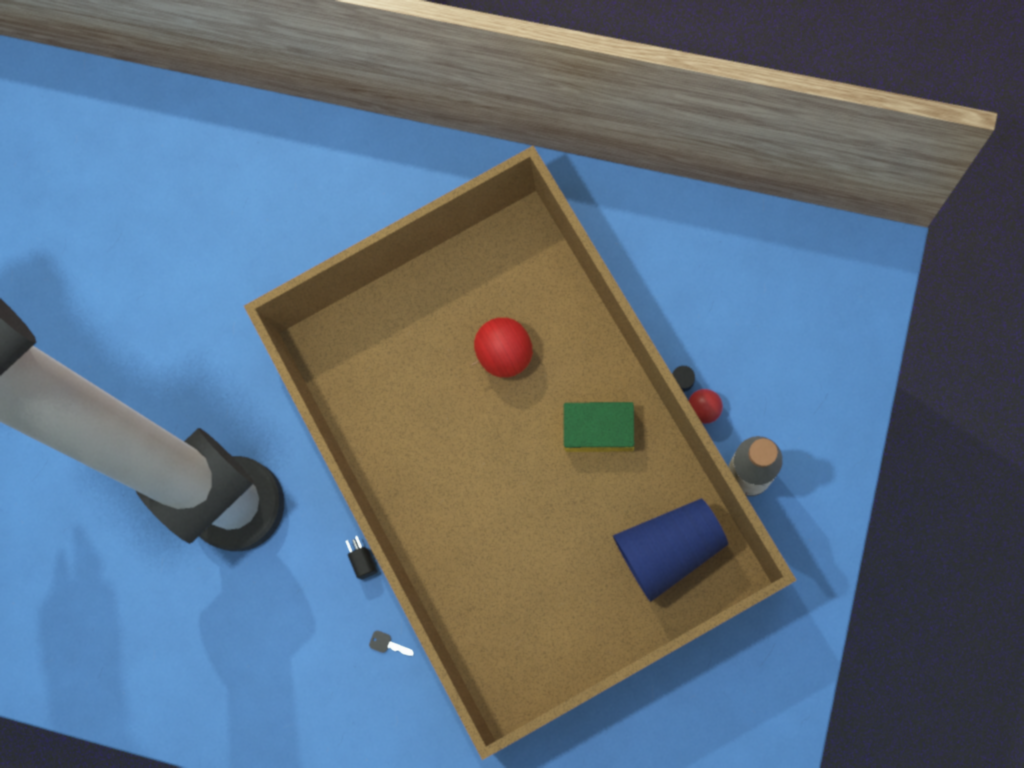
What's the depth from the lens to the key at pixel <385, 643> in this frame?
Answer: approximately 1.60 m
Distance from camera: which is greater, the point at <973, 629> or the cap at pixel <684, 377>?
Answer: the point at <973, 629>
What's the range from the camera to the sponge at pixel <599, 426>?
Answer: approximately 1.60 m
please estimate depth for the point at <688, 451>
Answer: approximately 1.62 m
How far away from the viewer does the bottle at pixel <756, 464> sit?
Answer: approximately 1.45 m
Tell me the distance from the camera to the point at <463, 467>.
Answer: approximately 1.64 m
